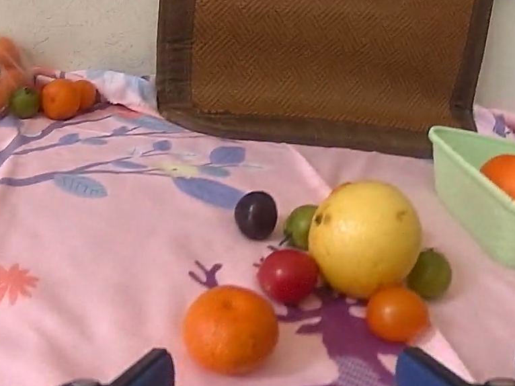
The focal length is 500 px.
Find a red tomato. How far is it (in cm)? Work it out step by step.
Pixel: (286, 275)
Edge pixels: (268, 255), (308, 295)
Apparent size = √((308 − 268)² + (295 − 255)²) = 57 px
Actual size ≈ 2.9 cm
Depth = focal length × actual size ÷ apparent size = 500 × 2.9 ÷ 57 = 25.4 cm
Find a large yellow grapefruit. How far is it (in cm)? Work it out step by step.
Pixel: (364, 229)
Edge pixels: (337, 188), (392, 285)
Apparent size = √((392 − 337)² + (285 − 188)²) = 112 px
Actual size ≈ 5.9 cm
Depth = focal length × actual size ÷ apparent size = 500 × 5.9 ÷ 112 = 26.3 cm
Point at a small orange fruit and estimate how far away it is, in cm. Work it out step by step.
Pixel: (230, 326)
Edge pixels: (182, 330), (278, 330)
Apparent size = 278 − 182 = 96 px
Actual size ≈ 4.1 cm
Depth = focal length × actual size ÷ apparent size = 500 × 4.1 ÷ 96 = 21.4 cm
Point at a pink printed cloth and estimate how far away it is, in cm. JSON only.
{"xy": [20, 259], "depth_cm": 23.9}
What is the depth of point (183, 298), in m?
0.249
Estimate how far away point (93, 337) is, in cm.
21.2
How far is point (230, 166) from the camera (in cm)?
39.2
